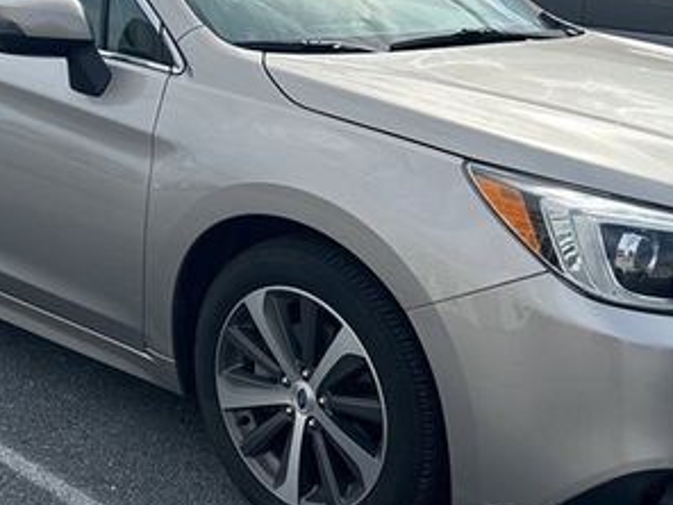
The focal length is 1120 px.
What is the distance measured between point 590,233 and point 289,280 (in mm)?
775

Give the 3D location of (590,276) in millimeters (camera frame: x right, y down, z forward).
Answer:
(515, 49, 2276)

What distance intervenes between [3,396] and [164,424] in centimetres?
61

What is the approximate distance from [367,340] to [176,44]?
1011mm

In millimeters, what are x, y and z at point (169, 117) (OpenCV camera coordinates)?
(-442, -356, 2964)

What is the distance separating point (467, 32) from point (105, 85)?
114cm

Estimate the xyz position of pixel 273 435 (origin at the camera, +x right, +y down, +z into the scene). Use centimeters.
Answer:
(-17, 49, 294)

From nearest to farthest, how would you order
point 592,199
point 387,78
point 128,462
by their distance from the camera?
point 592,199 < point 387,78 < point 128,462

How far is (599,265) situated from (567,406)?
295 mm

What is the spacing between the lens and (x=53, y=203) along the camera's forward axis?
3282mm

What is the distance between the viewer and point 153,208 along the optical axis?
2.99 meters

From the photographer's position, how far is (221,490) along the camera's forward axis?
3.19 meters

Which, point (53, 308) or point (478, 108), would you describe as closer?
point (478, 108)

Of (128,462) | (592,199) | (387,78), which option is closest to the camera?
(592,199)

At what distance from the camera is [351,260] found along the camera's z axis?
8.60ft

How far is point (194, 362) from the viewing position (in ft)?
10.2

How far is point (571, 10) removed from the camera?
327 inches

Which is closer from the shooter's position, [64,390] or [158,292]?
[158,292]

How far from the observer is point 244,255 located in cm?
286

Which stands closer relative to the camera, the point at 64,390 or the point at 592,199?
the point at 592,199

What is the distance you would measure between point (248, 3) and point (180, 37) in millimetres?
252

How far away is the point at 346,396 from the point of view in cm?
272

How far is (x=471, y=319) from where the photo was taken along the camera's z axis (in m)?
2.37
